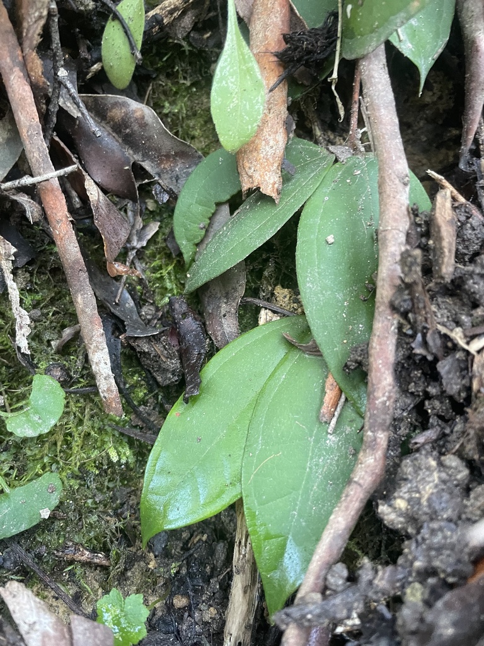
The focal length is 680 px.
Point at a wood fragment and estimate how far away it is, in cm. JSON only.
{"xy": [443, 236], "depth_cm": 18.9}
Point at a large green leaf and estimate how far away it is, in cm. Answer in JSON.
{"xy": [294, 472], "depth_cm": 19.9}
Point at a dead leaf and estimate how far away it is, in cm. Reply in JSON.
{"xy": [145, 138], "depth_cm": 24.5}
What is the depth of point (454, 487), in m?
0.181
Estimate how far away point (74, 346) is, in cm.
23.9
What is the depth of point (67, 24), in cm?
23.2
